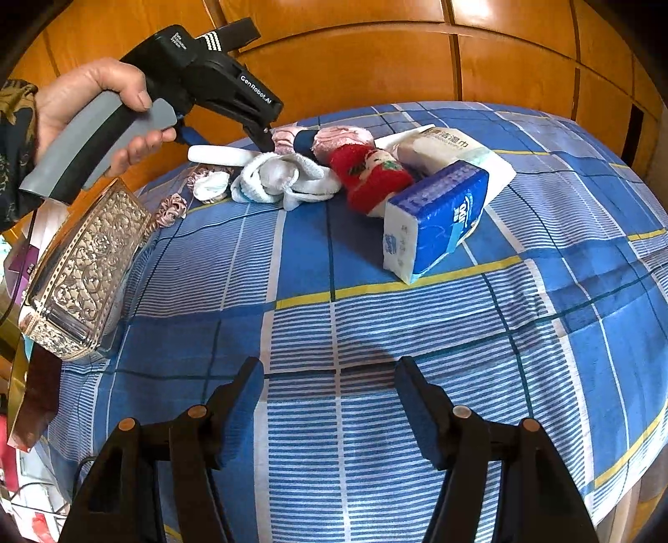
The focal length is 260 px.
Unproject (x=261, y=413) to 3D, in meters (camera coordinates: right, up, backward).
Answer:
(-0.035, -0.063, -0.120)

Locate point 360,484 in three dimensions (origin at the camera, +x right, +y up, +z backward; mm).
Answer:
(14, -87, -91)

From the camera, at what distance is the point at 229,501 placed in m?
0.09

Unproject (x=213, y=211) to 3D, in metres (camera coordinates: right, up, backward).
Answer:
(-0.127, 0.088, -0.252)

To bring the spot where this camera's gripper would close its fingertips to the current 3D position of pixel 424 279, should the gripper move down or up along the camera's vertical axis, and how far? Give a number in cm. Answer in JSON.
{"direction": "up", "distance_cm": 4.4}

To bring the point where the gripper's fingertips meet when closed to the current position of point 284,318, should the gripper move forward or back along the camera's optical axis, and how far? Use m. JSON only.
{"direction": "forward", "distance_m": 0.024}

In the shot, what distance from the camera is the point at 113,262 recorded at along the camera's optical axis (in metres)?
0.17

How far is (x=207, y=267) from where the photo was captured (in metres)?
0.20

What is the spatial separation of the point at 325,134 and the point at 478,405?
0.853 feet

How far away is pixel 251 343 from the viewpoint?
147 millimetres

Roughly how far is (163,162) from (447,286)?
1.910ft

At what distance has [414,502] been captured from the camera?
0.08 metres

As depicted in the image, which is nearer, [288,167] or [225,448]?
[225,448]

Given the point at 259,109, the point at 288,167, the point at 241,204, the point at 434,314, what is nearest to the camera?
the point at 434,314

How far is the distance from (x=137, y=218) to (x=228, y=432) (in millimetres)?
251

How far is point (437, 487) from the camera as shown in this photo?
81 millimetres

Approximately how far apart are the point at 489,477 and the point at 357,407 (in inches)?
2.98

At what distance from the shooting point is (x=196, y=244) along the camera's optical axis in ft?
0.73

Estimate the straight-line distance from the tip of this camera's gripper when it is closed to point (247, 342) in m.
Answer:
0.05

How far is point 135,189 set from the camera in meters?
0.45

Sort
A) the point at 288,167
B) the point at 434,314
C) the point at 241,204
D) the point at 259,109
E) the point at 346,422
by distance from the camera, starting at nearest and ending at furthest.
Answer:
the point at 346,422
the point at 434,314
the point at 259,109
the point at 288,167
the point at 241,204

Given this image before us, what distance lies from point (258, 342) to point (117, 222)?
0.19 meters

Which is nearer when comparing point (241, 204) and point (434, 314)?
point (434, 314)

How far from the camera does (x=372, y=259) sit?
6.54 inches

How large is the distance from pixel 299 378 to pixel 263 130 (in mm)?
204

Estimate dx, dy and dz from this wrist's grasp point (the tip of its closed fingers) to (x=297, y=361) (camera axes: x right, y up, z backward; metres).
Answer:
(-0.018, -0.001, -0.005)

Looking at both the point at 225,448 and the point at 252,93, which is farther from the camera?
the point at 252,93
